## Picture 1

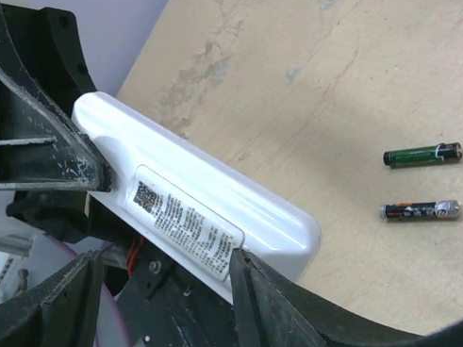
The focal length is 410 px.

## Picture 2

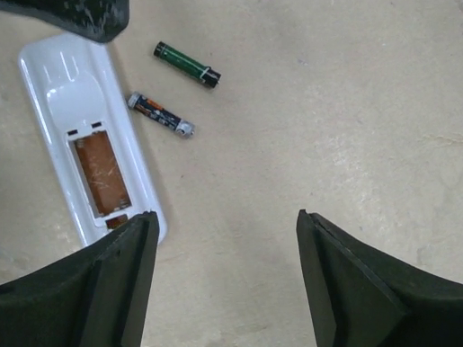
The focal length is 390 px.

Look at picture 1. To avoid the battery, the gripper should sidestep left.
